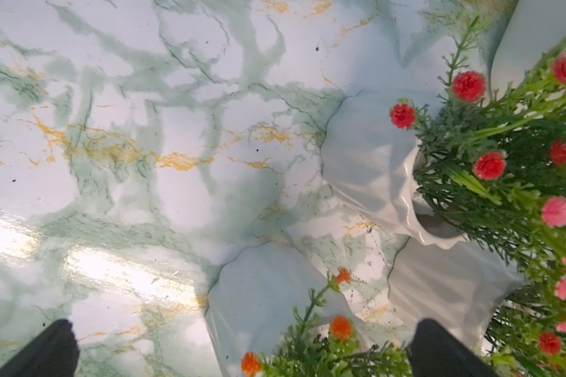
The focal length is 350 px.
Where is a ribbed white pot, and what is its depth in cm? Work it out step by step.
Position in the image: (367, 150)
Endpoints: (344, 101), (407, 234)
Span in the image = √((407 - 344)² + (234 - 101)²) = 147 px
Real span ≈ 9.4 cm
Depth = focal length × real span / span in the image = 350 × 9.4 / 147 = 22.4 cm
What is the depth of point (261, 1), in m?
0.232
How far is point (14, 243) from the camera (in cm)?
20.5
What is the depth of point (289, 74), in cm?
24.8
